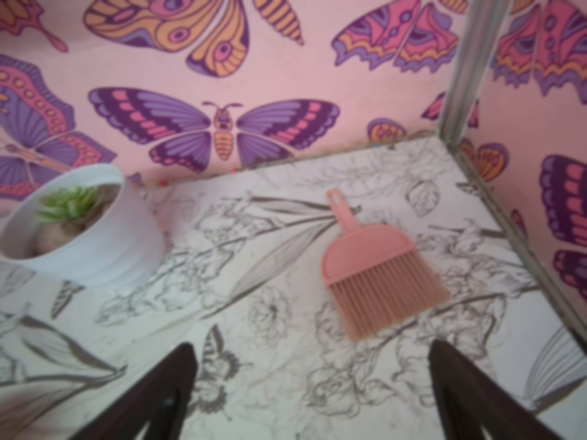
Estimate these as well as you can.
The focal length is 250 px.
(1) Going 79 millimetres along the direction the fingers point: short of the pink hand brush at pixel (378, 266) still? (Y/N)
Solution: Y
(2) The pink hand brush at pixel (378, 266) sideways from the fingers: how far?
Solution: 76 millimetres to the right, approximately.
